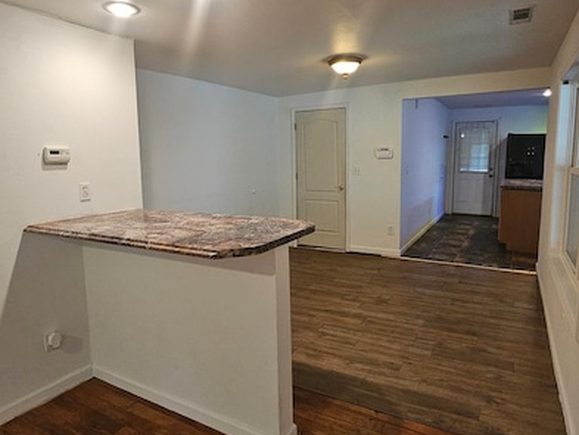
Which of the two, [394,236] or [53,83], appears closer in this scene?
[53,83]

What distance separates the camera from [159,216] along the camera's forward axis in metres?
2.42

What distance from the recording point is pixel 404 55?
3.30m

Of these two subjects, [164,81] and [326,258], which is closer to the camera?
[164,81]

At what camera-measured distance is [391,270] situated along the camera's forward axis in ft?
15.1

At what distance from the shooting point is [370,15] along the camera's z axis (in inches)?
89.3

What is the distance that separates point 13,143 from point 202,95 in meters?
2.49

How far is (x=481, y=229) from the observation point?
22.4 feet

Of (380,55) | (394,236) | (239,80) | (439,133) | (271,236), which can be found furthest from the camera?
(439,133)

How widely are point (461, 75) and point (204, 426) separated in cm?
420

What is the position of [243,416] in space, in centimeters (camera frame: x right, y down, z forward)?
(-23, 98, 199)

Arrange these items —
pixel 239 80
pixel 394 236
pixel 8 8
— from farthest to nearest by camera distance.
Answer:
pixel 394 236 → pixel 239 80 → pixel 8 8

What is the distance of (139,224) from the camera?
211 cm

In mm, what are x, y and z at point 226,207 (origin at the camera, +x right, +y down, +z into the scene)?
(-780, -142, 4799)

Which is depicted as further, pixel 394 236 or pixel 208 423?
pixel 394 236

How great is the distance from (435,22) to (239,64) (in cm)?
178

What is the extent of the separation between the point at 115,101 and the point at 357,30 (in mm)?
1698

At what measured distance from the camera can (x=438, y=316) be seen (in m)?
3.34

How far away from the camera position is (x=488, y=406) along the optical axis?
7.24 ft

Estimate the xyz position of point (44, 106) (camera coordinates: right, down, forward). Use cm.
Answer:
(-140, -64, 220)

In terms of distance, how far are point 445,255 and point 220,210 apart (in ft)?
9.91

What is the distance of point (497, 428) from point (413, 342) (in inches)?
35.2

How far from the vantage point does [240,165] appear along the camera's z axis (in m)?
5.00
